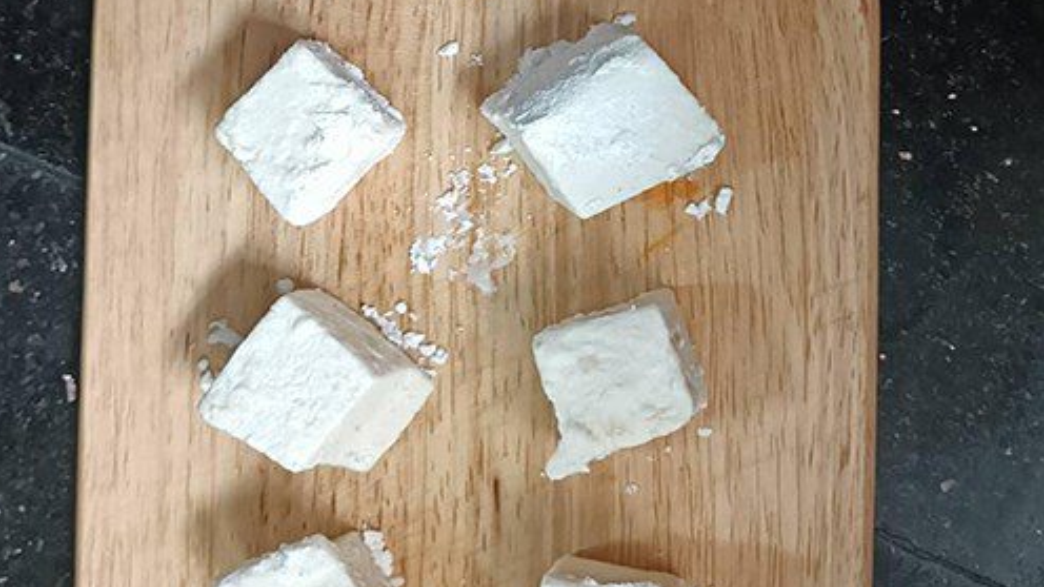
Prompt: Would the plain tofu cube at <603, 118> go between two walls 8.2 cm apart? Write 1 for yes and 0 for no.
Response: 1

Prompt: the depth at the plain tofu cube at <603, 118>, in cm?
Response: 48.8 cm.

